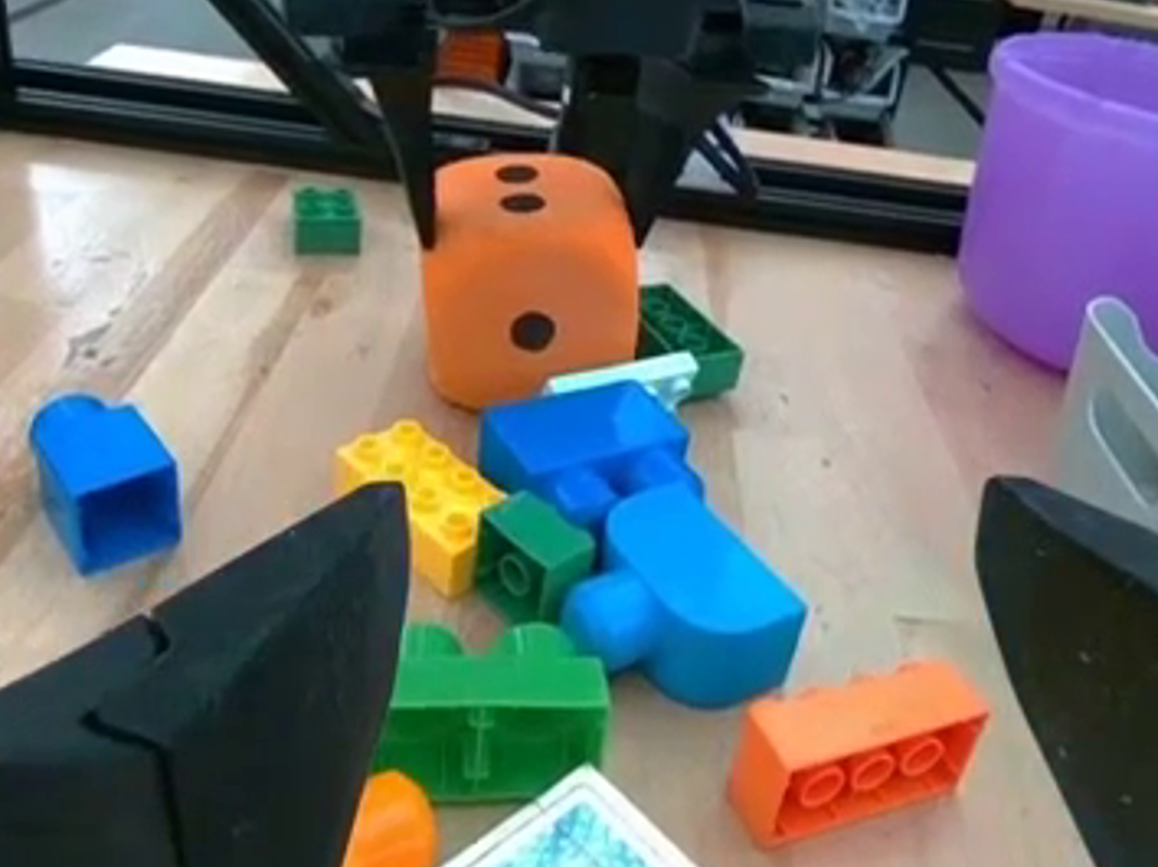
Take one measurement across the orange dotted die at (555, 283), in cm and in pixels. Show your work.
True size ≈ 8.1 cm
Edge pixels: (423, 283), (639, 283)
Apparent size = 639 - 423 = 216 px
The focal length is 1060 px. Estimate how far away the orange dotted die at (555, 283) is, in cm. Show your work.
Distance = focal length * true size / apparent size = 1060 * 8.1 / 216 = 39.8 cm
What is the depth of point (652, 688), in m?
0.307
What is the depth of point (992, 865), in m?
0.271
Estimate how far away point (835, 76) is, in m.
2.140
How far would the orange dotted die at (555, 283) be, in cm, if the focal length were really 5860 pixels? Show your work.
Distance = focal length * true size / apparent size = 5860 * 8.1 / 216 = 219.8 cm
